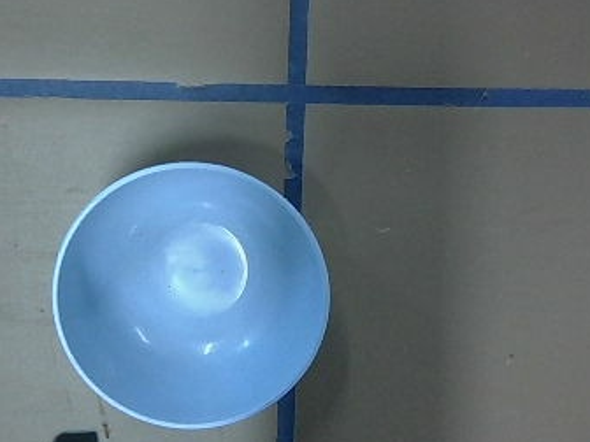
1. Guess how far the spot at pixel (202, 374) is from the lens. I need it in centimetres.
44 centimetres
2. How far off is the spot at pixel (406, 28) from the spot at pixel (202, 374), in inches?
8 inches
